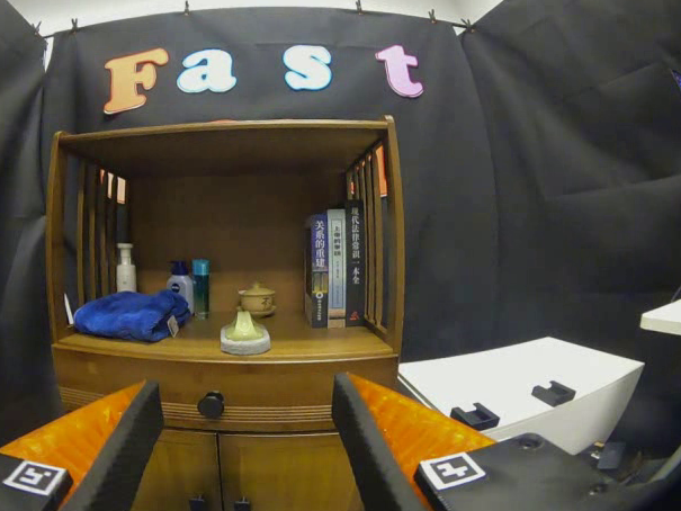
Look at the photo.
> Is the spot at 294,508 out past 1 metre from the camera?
No.
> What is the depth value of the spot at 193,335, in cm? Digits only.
64.1
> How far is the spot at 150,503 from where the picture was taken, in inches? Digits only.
20.5
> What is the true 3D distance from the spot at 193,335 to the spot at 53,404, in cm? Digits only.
107.0
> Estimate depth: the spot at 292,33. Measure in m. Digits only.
1.373
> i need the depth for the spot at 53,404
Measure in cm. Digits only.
103.5
